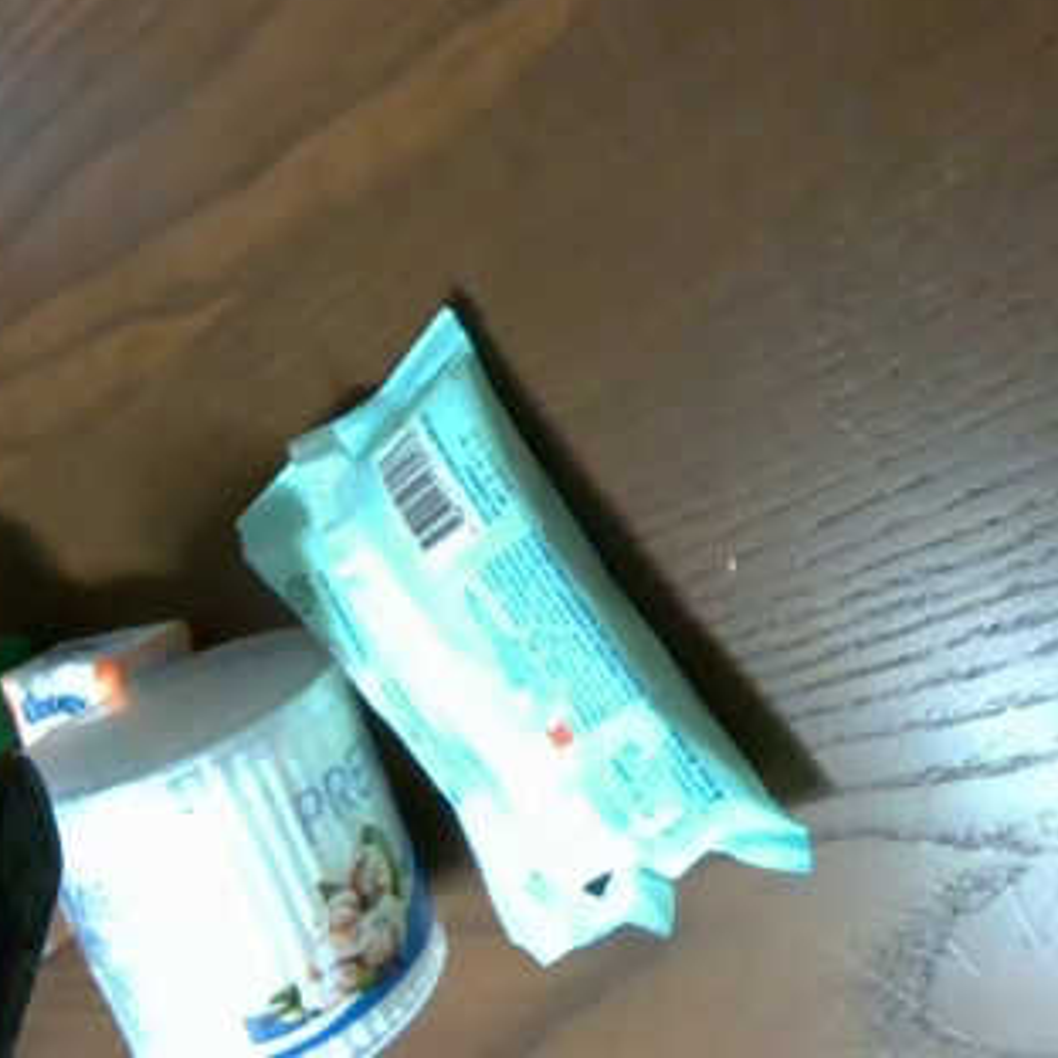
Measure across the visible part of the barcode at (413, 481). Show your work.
Physical size ≈ 2.3 cm
Edge pixels: (394, 445), (446, 541)
Size in pixels = √((446 - 394)² + (541 - 445)²) = 109 px
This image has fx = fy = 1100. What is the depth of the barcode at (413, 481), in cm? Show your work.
Distance = focal length × physical size / size in pixels = 1100 × 2.3 / 109 = 23.2 cm
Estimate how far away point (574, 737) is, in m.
0.225
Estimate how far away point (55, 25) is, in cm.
26.6
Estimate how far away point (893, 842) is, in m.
0.225
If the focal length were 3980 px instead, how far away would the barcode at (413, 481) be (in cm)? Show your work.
Distance = focal length × physical size / size in pixels = 3980 × 2.3 / 109 = 84.0 cm
